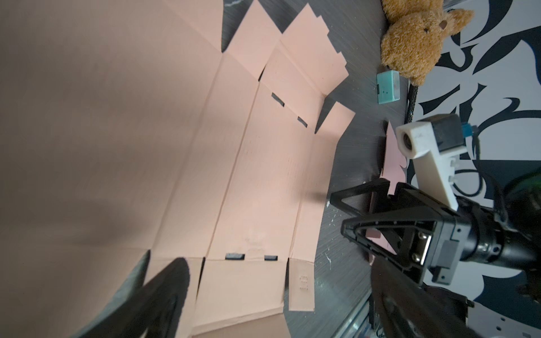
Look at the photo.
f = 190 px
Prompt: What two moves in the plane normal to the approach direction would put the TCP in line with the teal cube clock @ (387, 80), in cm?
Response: Right 23.6 centimetres, up 5.1 centimetres.

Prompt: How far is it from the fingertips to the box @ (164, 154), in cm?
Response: 9.6 centimetres.

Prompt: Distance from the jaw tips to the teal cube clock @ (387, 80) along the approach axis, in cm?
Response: 36.1 centimetres.

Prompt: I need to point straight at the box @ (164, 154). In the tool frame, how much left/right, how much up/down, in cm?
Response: Left 7.3 centimetres, up 3.6 centimetres.

